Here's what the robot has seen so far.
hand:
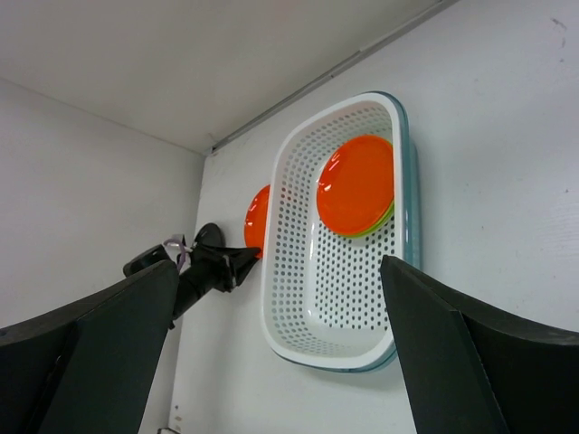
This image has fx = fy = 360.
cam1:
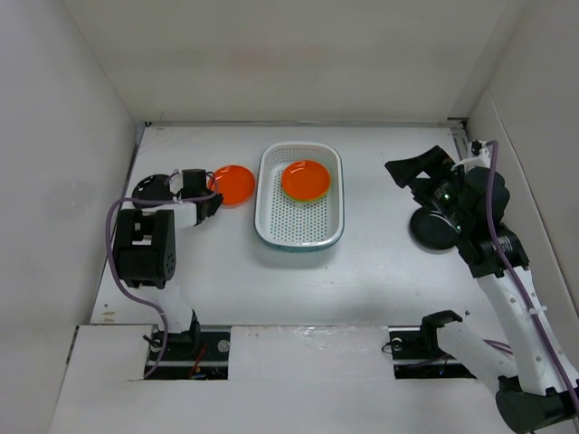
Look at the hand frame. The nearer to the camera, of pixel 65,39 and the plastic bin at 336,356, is the plastic bin at 336,356.
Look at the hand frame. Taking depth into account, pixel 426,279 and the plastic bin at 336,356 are 13.5 inches apart.
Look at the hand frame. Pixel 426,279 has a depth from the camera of 4.4 inches.
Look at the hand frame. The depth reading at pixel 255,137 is 33.1 inches.
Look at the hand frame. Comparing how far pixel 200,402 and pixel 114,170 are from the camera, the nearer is pixel 200,402.
